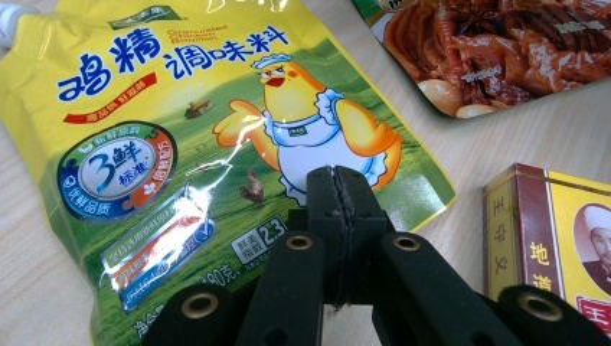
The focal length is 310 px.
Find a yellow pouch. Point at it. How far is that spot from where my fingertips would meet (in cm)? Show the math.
Where the fingertips would meet: at (332, 193), depth ≈ 11.4 cm
Yellow pouch: at (215, 144), depth ≈ 11.6 cm
Forward = object depth − fingertip depth = 11.6 − 11.4 = 0.2 cm
Right of the fingertips ≈ -4.3 cm
Down from the fingertips ≈ -1.8 cm
Distance = √(forward² + right² + down²) = √(0.2² + (-4.3)² + (-1.8)²) = 4.7 cm
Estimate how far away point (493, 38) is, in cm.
17.1
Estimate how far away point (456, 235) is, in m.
0.130
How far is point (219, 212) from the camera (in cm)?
10.5
